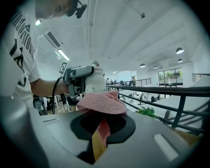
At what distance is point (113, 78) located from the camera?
5900 mm

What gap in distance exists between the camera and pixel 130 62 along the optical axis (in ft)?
16.486

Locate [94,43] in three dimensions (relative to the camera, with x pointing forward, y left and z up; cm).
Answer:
(256.6, 65.8, 242.2)

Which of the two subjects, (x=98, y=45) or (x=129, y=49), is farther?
(x=129, y=49)

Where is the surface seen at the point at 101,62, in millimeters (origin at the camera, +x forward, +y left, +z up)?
(4423, 321, 1911)

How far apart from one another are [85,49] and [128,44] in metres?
3.003

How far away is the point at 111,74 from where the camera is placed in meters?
5.967

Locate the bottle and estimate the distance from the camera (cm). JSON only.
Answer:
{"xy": [95, 81], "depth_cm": 15.2}

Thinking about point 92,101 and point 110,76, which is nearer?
point 92,101

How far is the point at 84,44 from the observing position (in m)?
2.349

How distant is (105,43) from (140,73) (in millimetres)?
5548

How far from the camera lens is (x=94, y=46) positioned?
2837mm

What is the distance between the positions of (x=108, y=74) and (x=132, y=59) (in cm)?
333.1

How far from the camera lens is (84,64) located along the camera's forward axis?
13.098 feet

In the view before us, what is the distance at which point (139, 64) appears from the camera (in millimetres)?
5305

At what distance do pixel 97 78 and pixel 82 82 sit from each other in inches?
3.05

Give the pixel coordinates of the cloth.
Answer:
[101, 102]

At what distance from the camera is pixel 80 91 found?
0.200 meters

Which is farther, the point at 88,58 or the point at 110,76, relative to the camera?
the point at 110,76
